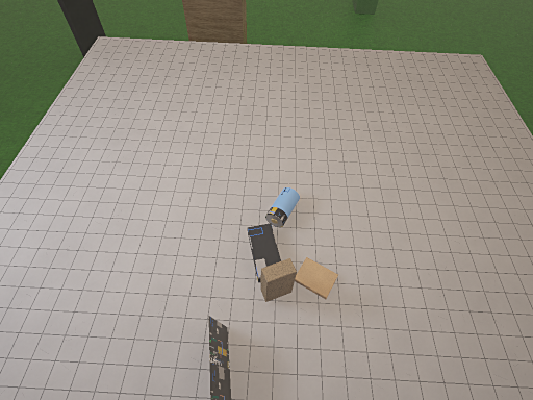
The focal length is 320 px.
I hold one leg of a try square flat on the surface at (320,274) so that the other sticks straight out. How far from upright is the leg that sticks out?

0°.

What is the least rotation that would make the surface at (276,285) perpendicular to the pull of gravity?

90°.

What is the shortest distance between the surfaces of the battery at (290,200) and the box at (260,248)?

7 millimetres.

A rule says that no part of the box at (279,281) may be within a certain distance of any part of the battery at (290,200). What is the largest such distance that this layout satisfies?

85 millimetres.

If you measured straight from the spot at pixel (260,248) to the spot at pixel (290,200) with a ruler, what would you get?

96 millimetres.

